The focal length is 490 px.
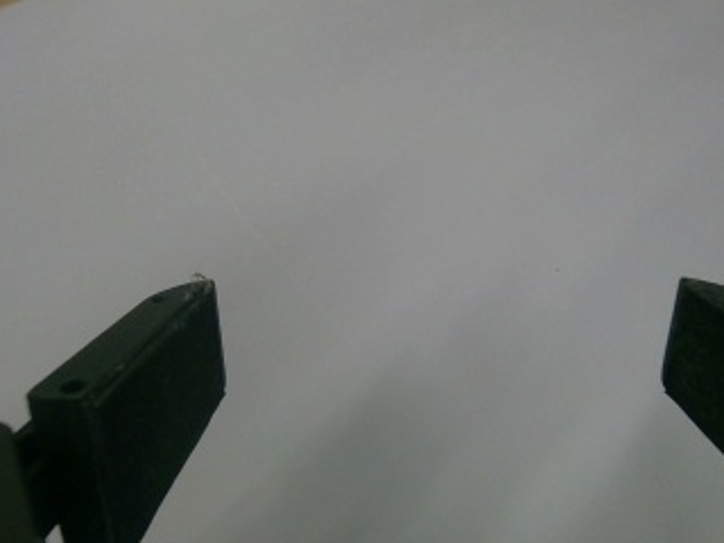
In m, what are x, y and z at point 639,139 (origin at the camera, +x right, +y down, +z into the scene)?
(0.122, -0.058, 0.208)

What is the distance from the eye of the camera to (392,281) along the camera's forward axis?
173 mm

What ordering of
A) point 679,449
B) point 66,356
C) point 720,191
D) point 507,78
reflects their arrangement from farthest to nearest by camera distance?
point 507,78 → point 720,191 → point 66,356 → point 679,449

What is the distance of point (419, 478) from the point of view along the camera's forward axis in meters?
0.135

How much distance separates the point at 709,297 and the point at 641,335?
0.270 ft

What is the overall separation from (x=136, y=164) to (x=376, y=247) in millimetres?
113

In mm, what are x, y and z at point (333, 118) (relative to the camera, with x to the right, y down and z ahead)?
(-13, -70, 226)

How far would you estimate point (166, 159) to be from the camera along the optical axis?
8.50 inches

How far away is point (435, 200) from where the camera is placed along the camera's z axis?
19.4 cm

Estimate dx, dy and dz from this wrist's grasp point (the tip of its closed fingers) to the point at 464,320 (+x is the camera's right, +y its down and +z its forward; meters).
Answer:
(0.018, 0.009, 0.049)

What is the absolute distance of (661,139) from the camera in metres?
0.207

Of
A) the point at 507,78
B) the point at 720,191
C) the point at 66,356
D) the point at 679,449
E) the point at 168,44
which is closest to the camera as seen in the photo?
the point at 679,449

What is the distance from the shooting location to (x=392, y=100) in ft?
0.759

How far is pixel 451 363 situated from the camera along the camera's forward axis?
154 millimetres

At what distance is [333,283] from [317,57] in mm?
141

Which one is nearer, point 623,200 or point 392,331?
point 392,331

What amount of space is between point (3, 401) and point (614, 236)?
21.2 centimetres

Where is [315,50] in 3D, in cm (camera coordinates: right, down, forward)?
(-2.4, -11.5, 25.8)

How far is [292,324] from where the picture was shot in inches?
6.52

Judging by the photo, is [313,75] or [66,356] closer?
[66,356]

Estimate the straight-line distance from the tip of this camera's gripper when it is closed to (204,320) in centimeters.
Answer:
5.1

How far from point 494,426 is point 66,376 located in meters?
0.113

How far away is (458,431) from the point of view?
0.142 metres

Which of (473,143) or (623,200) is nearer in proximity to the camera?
(623,200)

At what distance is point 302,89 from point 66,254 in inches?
4.97

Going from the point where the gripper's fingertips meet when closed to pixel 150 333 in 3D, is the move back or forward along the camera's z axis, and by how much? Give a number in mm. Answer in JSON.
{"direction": "back", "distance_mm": 40}

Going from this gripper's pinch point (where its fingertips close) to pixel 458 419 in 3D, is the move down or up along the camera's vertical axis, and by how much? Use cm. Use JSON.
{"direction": "down", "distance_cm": 3.6}
